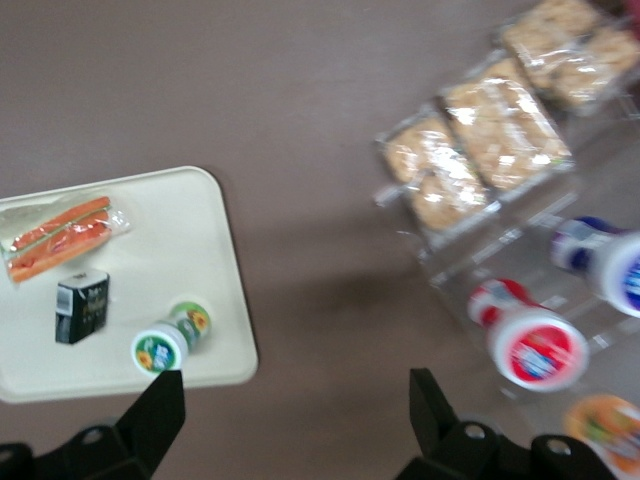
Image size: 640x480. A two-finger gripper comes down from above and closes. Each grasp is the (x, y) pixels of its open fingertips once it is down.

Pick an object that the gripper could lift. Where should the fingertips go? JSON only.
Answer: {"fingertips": [[146, 315], [194, 362]]}

